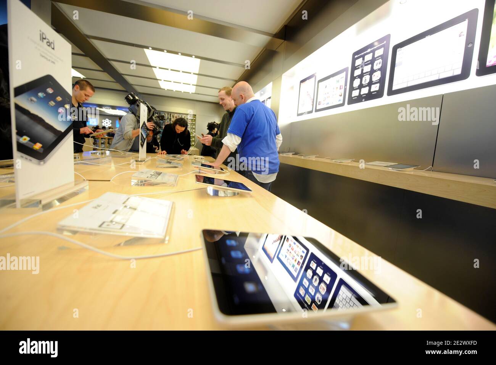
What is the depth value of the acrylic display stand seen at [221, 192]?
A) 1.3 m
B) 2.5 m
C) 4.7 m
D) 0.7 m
A
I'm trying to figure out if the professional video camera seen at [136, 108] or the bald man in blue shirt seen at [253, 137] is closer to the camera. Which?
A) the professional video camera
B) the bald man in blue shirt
B
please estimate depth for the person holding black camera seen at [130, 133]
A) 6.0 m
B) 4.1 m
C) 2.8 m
C
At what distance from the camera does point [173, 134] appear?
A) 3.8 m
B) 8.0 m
A
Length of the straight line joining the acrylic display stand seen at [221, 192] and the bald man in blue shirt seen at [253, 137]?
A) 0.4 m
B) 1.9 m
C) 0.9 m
C
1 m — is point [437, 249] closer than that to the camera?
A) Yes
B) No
B
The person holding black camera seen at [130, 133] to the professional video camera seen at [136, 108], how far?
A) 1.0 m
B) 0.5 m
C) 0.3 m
C
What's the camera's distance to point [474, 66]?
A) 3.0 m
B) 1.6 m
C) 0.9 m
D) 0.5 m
B
